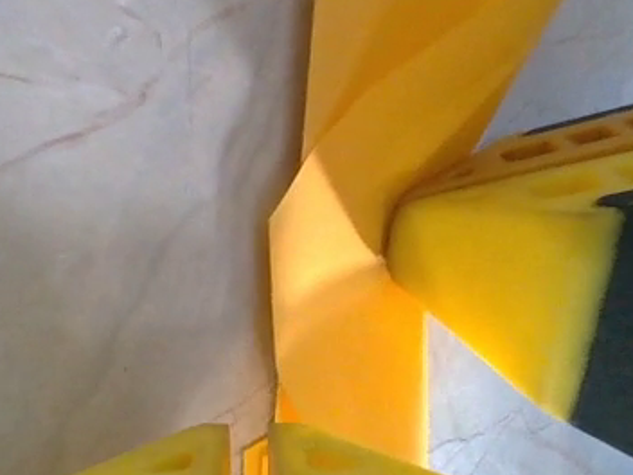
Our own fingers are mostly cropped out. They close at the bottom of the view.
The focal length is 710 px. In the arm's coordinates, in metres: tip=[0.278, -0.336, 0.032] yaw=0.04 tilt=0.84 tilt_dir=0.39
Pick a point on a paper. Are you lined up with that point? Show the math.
Paper: at (434, 49)
Where the gripper would land, going straight down: (179, 425)
Gap right in the picture ≈ 0.054 m
Gap up in the picture ≈ 0.053 m
Picture right, in the arm's axes = (cos(yaw), sin(yaw)) = (cos(0.04), sin(0.04)) = (0.999, 0.040)
Picture up, in the arm's axes = (-sin(yaw), cos(yaw)) = (-0.040, 0.999)
Move = gap right × picture right + gap up × picture up = 0.054 × (0.999, 0.040) + 0.053 × (-0.040, 0.999) = (0.052, 0.055) m
New position = tip + move = (0.278, -0.336) + (0.052, 0.055) = (0.330, -0.281) m
Length of the move = √(0.052² + 0.055²) = 0.076 m
Lined up (within 0.02 m)? 0.076 ≥ 0.02, so no
